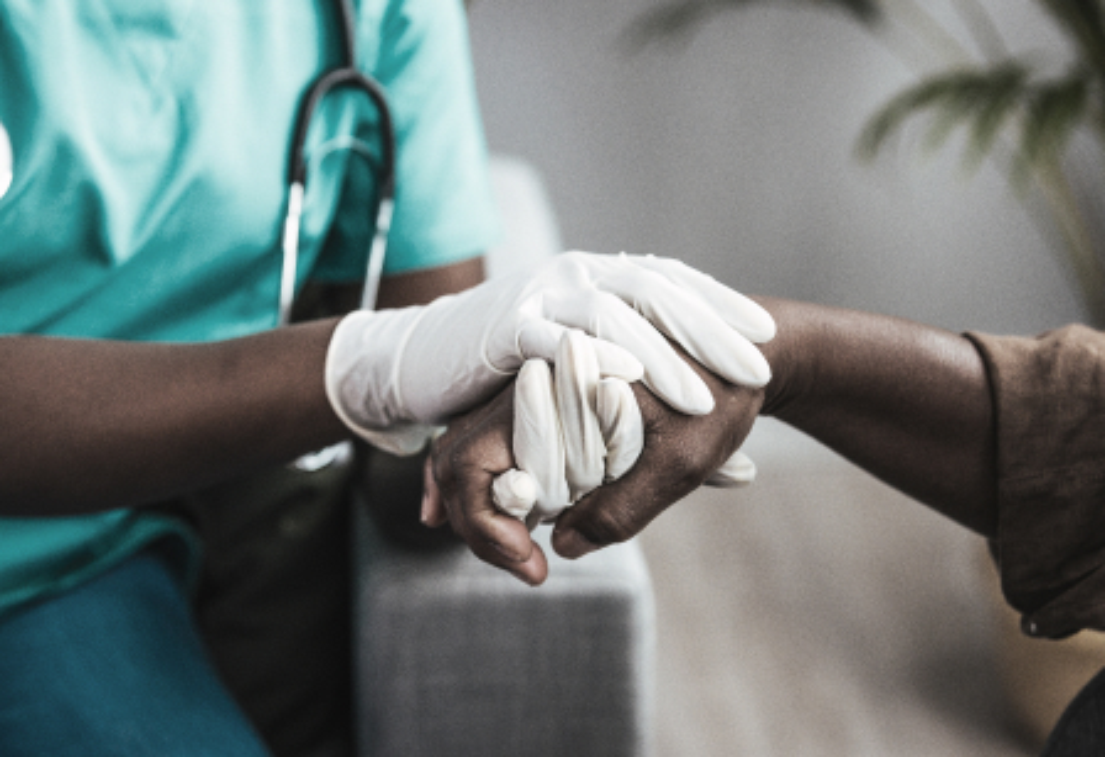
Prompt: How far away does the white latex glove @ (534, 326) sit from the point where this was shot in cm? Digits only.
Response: 63.4

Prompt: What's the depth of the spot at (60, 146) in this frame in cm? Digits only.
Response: 71.6

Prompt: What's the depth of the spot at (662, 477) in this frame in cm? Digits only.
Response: 63.3

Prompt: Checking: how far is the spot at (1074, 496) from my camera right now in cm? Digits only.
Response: 68.8

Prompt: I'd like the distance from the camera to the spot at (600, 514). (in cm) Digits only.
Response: 63.4

